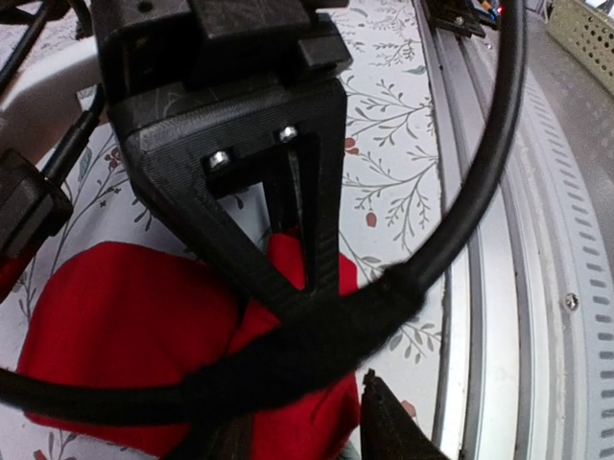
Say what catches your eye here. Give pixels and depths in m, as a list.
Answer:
- socks (116, 335): 0.106 m

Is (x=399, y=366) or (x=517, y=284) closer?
(x=399, y=366)

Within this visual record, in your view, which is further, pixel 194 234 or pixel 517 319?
pixel 517 319

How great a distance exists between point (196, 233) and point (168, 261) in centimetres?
5.2

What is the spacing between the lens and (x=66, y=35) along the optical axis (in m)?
0.261

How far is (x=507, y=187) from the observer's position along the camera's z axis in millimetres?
173

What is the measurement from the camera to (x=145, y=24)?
5.0cm

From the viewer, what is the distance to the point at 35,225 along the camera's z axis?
6.7 cm

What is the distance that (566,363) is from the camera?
0.381ft

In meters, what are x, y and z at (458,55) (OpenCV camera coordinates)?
(0.147, -0.162, 0.259)

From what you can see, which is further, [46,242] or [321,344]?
[46,242]

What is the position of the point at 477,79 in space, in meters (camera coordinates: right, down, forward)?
(0.150, -0.127, 0.237)

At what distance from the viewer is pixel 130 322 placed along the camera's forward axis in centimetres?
11.0

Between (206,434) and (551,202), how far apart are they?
219 millimetres

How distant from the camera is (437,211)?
159 millimetres

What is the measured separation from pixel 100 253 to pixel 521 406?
0.633ft

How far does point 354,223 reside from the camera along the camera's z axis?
15.2 cm

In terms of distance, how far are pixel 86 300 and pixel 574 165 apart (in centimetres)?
31.7
